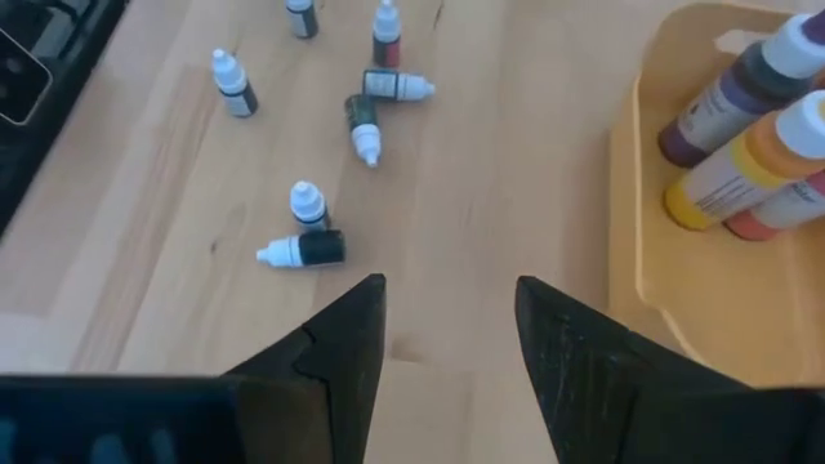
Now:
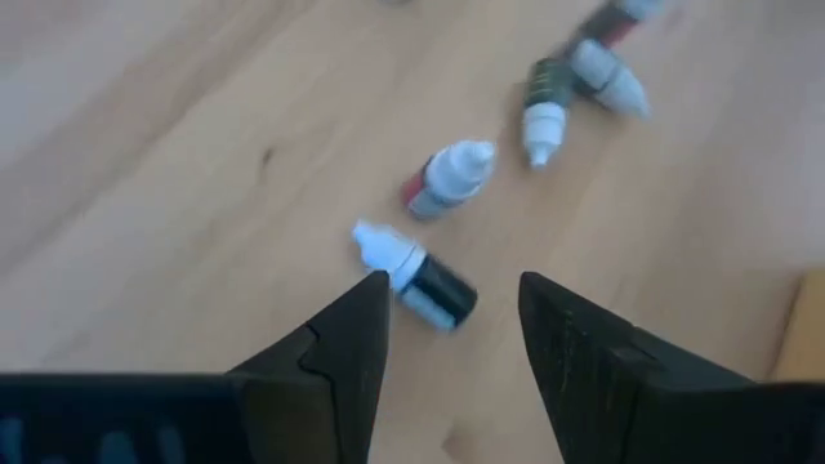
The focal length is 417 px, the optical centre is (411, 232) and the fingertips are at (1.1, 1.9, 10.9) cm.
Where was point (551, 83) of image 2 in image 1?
[357, 112]
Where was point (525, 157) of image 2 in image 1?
[364, 163]
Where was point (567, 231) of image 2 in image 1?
[416, 193]
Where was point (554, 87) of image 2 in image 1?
[359, 114]
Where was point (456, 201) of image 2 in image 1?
[314, 217]
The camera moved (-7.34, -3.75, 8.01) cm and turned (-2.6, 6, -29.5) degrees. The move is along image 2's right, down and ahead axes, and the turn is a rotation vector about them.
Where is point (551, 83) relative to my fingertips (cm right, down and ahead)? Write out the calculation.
Match in image 1: (357, 112)
Lens distortion: small
Corrected for the turn = (357, 112) rotated by (2.6, -6, 29.5) degrees = (386, 68)
Parallax in x = 386 - 551 = -165 px
Pixels from centre = 386 - 411 = -25 px
Depth = (focal length · move right - pixels from centre · move ahead) / parallax = (417 · (-7.34) - (-25) · 8.01) / (-165) = (-3060.78 - (-200.25)) / (-165) = -2860.53 / (-165) = 17.3 cm
Right of the camera = (x - centre x) · depth / focal length = (551 - 411) · 17.3 / 417 = 5.8 cm
Down from the camera = (y - centre y) · depth / focal length = (83 - 232) · 17.3 / 417 = -6.2 cm
Offset = (right, down, depth) - fingertips = (5.8, -6.2, 17.3) - (1.1, 1.9, 10.9) = (4.7, -8.1, 6.4) cm
Between the fingers? no
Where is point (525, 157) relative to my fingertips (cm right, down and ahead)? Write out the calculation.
Match in image 1: (364, 163)
Lens distortion: small
Corrected for the turn = (364, 163) rotated by (2.6, -6, 29.5) degrees = (367, 117)
Parallax in x = 367 - 525 = -158 px
Pixels from centre = 367 - 411 = -44 px
Depth = (focal length · move right - pixels from centre · move ahead) / parallax = (417 · (-7.34) - (-44) · 8.01) / (-158) = (-3060.78 - (-352.44)) / (-158) = -2708.34 / (-158) = 17.1 cm
Right of the camera = (x - centre x) · depth / focal length = (525 - 411) · 17.1 / 417 = 4.7 cm
Down from the camera = (y - centre y) · depth / focal length = (157 - 232) · 17.1 / 417 = -3.1 cm
Offset = (right, down, depth) - fingertips = (4.7, -3.1, 17.1) - (1.1, 1.9, 10.9) = (3.6, -5.0, 6.2) cm
Between the fingers? no
